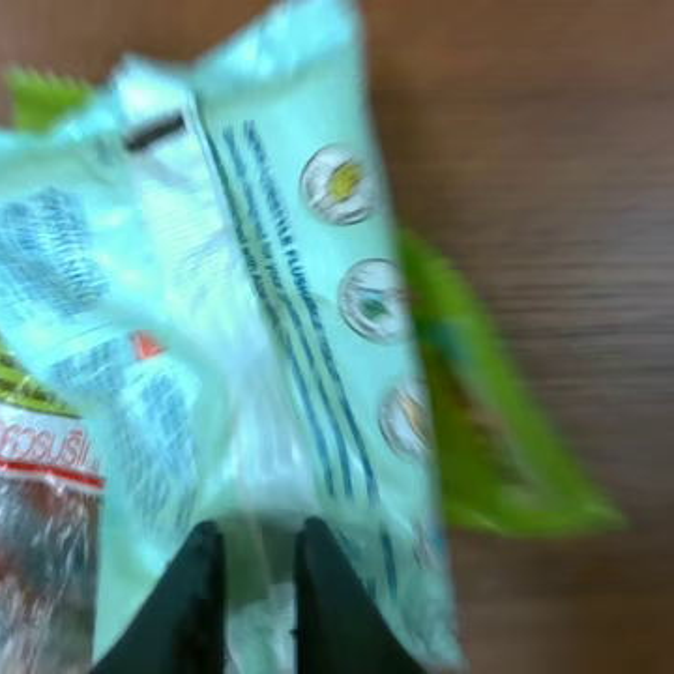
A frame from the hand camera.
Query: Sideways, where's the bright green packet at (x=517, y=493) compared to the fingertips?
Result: To line the gripper up with the bright green packet at (x=517, y=493), it needs to move 0.065 meters right.
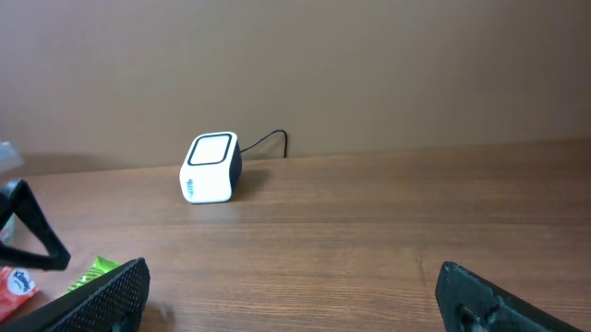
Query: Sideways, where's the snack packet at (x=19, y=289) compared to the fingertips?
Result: To line the gripper up with the snack packet at (x=19, y=289), it needs to move 0.323 meters left.
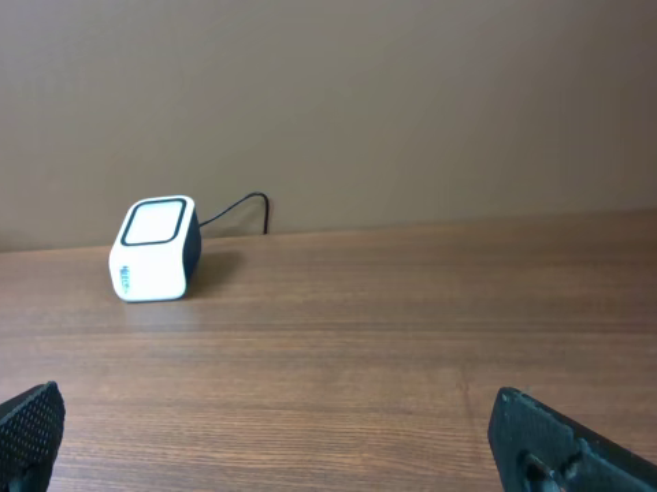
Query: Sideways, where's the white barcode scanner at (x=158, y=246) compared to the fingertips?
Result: To line the gripper up with the white barcode scanner at (x=158, y=246), it needs to move 0.137 meters left.
